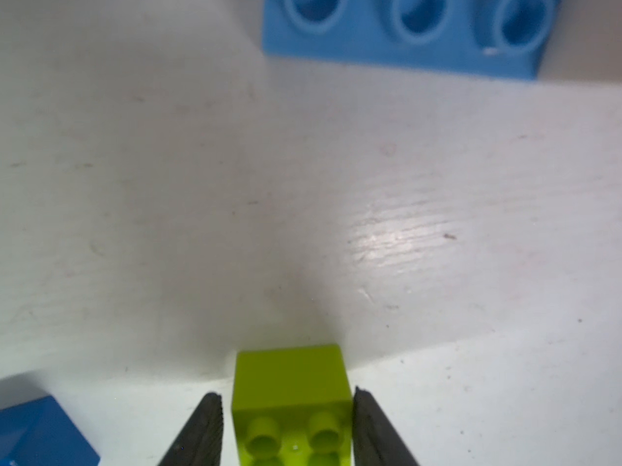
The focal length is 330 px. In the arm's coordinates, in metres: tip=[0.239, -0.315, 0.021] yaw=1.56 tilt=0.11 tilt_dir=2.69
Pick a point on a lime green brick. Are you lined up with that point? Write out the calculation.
Lime green brick: pixel (290, 422)
Where the gripper would land: (291, 410)
Error right in the image ≈ 0.000 m
Error up in the image ≈ 0.005 m, ignoring height (the point only appears below the landing spot because of the viewpoint)
Image right, in the arm's axes = (cos(yaw), sin(yaw)) = (cos(1.56), sin(1.56)) = (0.011, 1.000)
Image up, in the arm's axes = (-sin(yaw), cos(yaw)) = (-1.000, 0.011)
Move = error right × image right + error up × image up = 0.000 × (0.011, 1.000) + 0.005 × (-1.000, 0.011) = (-0.005, 0.000) m
New position = tip + move = (0.239, -0.315) + (-0.005, 0.000) = (0.234, -0.315) m
Length of the move = √((-0.005)² + 0.000²) = 0.005 m
Lined up (within 0.02 m)? 0.005 < 0.02, so yes
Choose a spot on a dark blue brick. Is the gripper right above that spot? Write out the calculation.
Dark blue brick: pixel (7, 462)
Where the gripper would land: (291, 410)
Error right in the image ≈ -0.077 m
Error up in the image ≈ -0.006 m
Image right, in the arm's axes = (cos(yaw), sin(yaw)) = (cos(1.56), sin(1.56)) = (0.011, 1.000)
Image up, in the arm's axes = (-sin(yaw), cos(yaw)) = (-1.000, 0.011)
Move = error right × image right + error up × image up = -0.077 × (0.011, 1.000) + (-0.006) × (-1.000, 0.011) = (0.005, -0.077) m
New position = tip + move = (0.239, -0.315) + (0.005, -0.077) = (0.244, -0.392) m
Length of the move = √(0.005² + (-0.077)²) = 0.077 m
Lined up (within 0.02 m)? 0.077 ≥ 0.02, so no
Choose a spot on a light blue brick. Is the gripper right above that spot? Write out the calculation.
Light blue brick: pixel (410, 4)
Where the gripper would land: (291, 410)
Error right in the image ≈ 0.023 m
Error up in the image ≈ 0.095 m
Image right, in the arm's axes = (cos(yaw), sin(yaw)) = (cos(1.56), sin(1.56)) = (0.011, 1.000)
Image up, in the arm's axes = (-sin(yaw), cos(yaw)) = (-1.000, 0.011)
Move = error right × image right + error up × image up = 0.023 × (0.011, 1.000) + 0.095 × (-1.000, 0.011) = (-0.095, 0.024) m
New position = tip + move = (0.239, -0.315) + (-0.095, 0.024) = (0.144, -0.291) m
Length of the move = √((-0.095)² + 0.024²) = 0.098 m
Lined up (within 0.02 m)? 0.098 ≥ 0.02, so no
